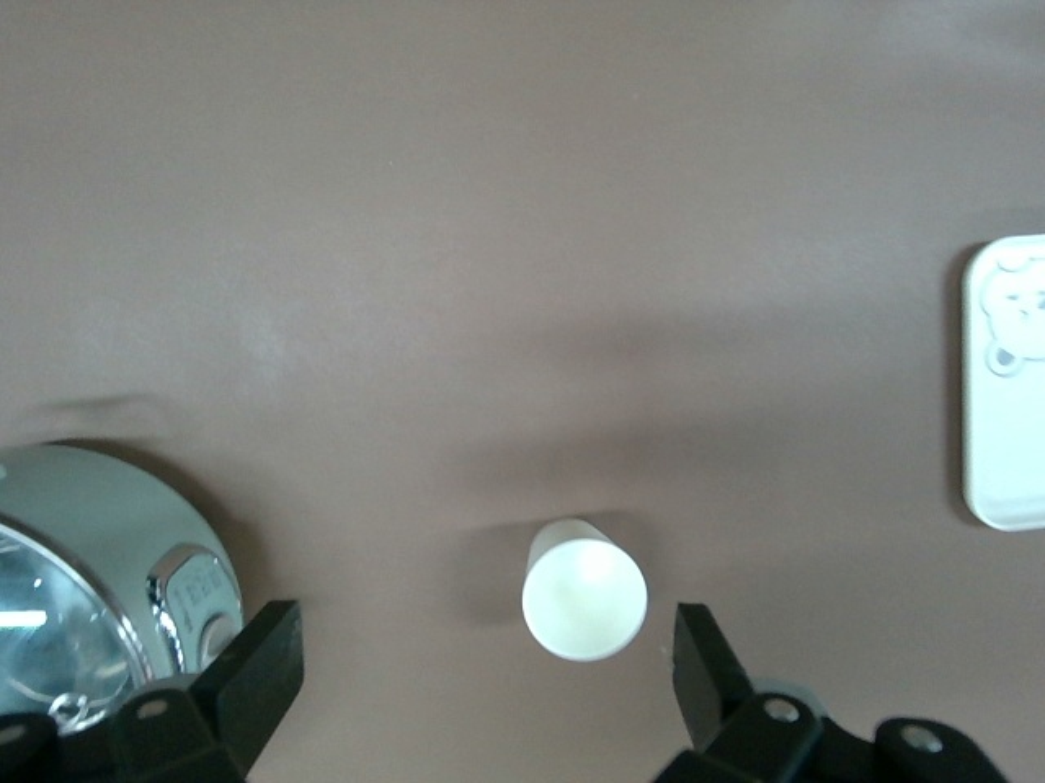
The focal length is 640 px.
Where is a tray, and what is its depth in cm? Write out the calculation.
Location: (1004, 392)
Edge pixels: (1003, 238), (1003, 530)
Apparent span = 530 - 238 = 292 px
Physical span ≈ 22.2 cm
Depth = focal length · physical span / apparent span = 640 · 22.2 / 292 = 48.7 cm
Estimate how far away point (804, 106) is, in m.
0.452
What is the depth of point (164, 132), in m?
0.422
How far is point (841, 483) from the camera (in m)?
0.481
